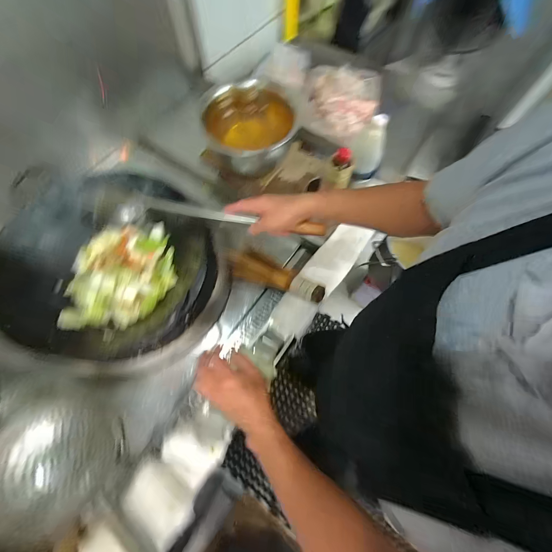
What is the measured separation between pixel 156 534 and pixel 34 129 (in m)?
0.82

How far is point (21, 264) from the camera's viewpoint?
58.6 cm

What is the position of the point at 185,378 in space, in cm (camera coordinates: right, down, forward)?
(-23.8, 26.9, 68.6)

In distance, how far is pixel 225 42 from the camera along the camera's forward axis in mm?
1119

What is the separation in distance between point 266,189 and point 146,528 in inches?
32.58

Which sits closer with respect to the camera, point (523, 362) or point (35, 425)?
point (523, 362)

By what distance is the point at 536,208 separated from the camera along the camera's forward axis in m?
0.20

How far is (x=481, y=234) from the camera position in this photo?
0.764 feet

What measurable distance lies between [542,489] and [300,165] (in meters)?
0.81

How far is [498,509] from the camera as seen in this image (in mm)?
152

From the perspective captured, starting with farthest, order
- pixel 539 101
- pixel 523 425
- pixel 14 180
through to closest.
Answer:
pixel 539 101, pixel 14 180, pixel 523 425

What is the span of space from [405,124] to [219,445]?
166.8 cm

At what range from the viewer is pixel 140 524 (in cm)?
47.4

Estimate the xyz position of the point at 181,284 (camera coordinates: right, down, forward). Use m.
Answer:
(-0.218, 0.021, 0.606)

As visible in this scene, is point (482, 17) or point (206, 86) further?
point (482, 17)

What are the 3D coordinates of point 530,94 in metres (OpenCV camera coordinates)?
(1.137, -0.813, 1.171)

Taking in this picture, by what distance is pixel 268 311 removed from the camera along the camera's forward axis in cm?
74.3

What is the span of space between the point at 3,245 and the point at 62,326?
0.758 ft

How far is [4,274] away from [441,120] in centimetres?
193.4

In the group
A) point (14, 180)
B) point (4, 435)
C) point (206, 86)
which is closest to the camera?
point (4, 435)

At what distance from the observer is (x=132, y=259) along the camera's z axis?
0.63 metres

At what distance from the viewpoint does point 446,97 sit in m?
1.34

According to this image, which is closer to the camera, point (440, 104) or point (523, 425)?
point (523, 425)
